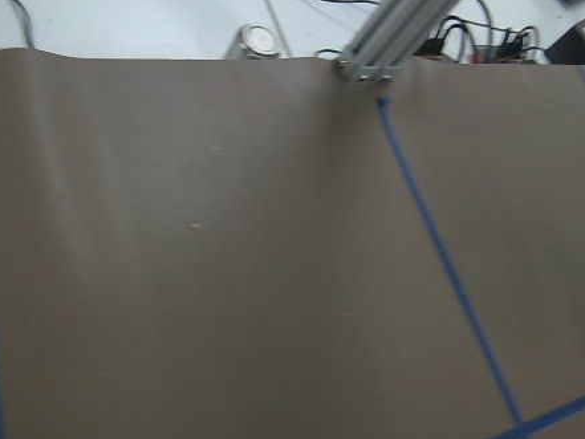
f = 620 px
Camera-to-pixel x=551, y=407 range?
(A) 56.1 cm (B) 122.7 cm
-> (A) 56.1 cm
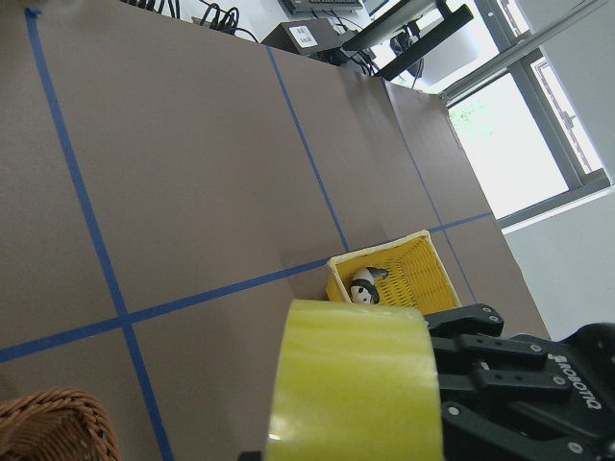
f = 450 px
Camera-to-pixel x=518, y=415 range?
(A) 34.0 cm (B) 18.6 cm (C) 10.1 cm
-> (B) 18.6 cm
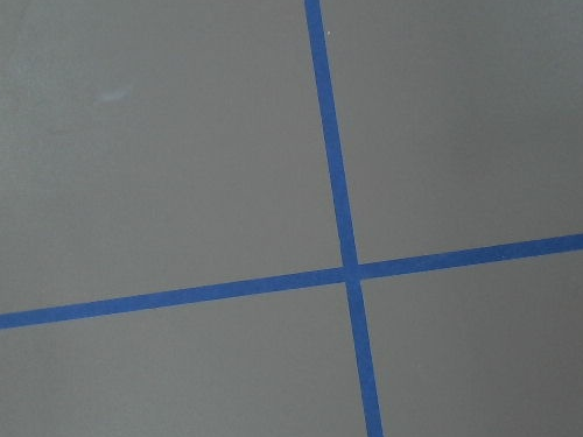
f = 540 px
Camera-to-pixel x=60, y=239 range?
(A) 37.5 cm (B) 15.0 cm (C) 23.7 cm (D) 9.5 cm
-> (A) 37.5 cm
